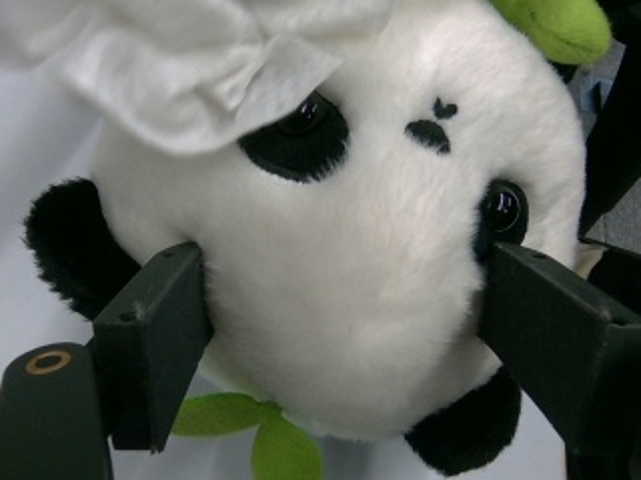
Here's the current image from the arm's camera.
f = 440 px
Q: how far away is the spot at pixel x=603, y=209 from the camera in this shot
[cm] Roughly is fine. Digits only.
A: 48
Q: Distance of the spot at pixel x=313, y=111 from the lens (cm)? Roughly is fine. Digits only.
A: 9
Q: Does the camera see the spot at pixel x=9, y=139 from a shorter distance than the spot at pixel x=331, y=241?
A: Nope
